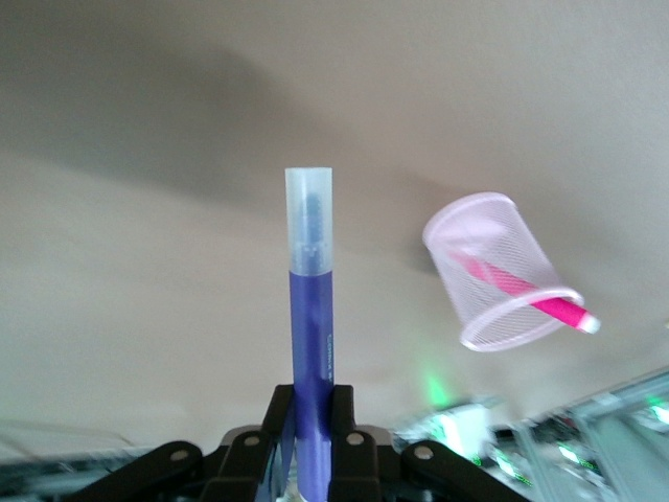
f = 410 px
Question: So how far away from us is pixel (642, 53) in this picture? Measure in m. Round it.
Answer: The depth of pixel (642, 53) is 0.25 meters.

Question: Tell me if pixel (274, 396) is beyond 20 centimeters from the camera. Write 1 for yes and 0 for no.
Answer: 0

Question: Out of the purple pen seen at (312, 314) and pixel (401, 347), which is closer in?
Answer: The purple pen seen at (312, 314) and pixel (401, 347) differ in depth, and the closer of them is the purple pen seen at (312, 314).

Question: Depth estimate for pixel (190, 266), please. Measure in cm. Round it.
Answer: Pixel (190, 266) is at a depth of 31 centimeters.

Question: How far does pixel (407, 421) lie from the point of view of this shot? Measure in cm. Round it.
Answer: The range from the camera to pixel (407, 421) is 91 centimeters.

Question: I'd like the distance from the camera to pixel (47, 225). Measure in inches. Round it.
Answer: Pixel (47, 225) lies at roughly 10 inches from the camera.

